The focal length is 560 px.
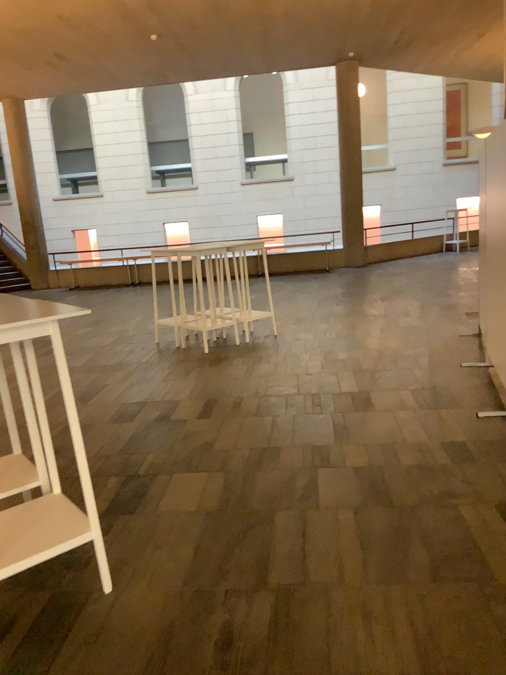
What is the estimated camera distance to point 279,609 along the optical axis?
212 cm

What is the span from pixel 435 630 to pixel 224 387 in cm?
317

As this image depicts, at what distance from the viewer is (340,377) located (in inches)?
195

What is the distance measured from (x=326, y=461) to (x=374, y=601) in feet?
4.12

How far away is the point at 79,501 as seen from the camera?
8.98 feet

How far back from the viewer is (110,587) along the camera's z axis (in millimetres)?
2322

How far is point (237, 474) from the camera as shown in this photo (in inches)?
129

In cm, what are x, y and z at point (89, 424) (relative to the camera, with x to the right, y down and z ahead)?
(-124, 72, 428)

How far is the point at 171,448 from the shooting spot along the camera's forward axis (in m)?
3.73

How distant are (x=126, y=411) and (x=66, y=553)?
1927 millimetres

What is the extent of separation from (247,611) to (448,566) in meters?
0.84

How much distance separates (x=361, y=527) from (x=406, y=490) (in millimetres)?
434

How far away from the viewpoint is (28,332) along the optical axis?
2.03 meters

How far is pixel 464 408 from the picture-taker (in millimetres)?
3975

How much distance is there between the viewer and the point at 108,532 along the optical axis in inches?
108

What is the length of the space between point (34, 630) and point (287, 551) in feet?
3.48

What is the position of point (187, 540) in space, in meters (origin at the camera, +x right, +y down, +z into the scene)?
(-0.30, 0.99, 2.63)

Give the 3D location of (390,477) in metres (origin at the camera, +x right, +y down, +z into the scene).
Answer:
(0.76, 0.81, 3.09)
